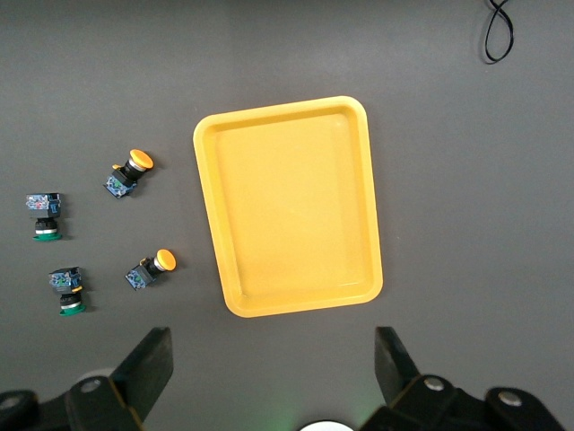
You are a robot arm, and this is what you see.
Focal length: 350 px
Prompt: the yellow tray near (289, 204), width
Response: 26.6 cm

